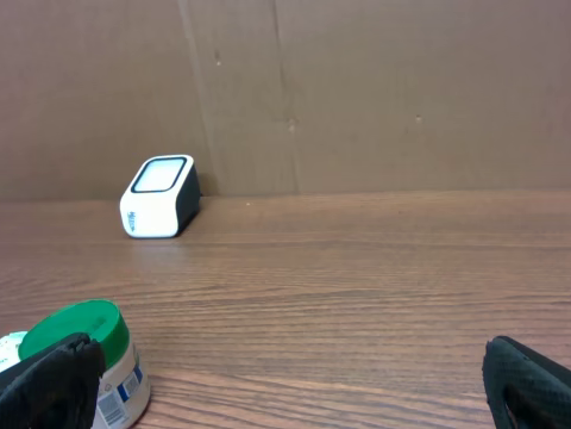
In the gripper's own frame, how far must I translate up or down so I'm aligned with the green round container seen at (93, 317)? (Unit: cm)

down: 11.2

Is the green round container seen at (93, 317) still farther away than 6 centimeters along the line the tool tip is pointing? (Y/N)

Y

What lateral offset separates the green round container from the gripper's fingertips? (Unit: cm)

left: 15.0

